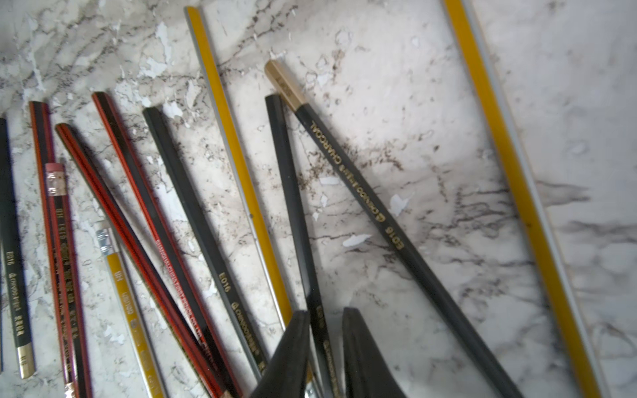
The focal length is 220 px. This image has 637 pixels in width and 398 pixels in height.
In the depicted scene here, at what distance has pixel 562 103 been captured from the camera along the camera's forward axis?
2.91 inches

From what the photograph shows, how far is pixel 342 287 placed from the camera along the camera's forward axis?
3.89 inches

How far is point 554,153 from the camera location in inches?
2.97

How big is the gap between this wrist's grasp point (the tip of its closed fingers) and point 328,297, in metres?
0.011

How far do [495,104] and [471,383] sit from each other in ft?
0.323

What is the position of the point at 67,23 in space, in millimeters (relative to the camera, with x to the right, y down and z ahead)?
(-150, -96, 132)

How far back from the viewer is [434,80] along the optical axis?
0.274 feet

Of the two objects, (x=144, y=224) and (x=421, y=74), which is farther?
(x=144, y=224)

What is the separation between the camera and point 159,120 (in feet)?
0.376

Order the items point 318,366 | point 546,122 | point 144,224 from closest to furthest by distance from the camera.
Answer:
point 546,122
point 318,366
point 144,224

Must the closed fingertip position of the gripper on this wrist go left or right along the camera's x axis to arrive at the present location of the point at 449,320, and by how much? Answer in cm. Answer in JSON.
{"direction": "right", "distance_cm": 4.8}

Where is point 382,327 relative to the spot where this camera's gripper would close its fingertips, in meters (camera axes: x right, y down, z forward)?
(0.026, 0.001, 0.000)

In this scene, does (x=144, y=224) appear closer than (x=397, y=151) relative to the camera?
No

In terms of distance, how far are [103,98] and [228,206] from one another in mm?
92

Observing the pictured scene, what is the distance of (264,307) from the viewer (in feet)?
0.363

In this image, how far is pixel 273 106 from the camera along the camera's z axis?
97mm

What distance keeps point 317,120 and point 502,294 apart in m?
0.094

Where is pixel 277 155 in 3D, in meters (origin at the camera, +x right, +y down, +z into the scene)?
(-0.019, -0.017, 0.098)

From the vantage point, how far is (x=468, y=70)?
0.257 ft

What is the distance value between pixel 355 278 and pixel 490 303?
0.166 feet

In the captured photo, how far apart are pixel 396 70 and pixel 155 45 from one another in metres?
0.123

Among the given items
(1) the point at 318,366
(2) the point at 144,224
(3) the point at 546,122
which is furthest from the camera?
(2) the point at 144,224

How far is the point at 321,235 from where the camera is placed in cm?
10.0

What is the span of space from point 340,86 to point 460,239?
0.074 metres

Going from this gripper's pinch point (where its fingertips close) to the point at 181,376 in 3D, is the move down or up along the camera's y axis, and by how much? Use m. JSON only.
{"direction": "down", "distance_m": 0.046}

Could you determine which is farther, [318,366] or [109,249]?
[109,249]

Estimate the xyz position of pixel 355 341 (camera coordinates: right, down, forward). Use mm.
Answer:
(12, 45, 75)
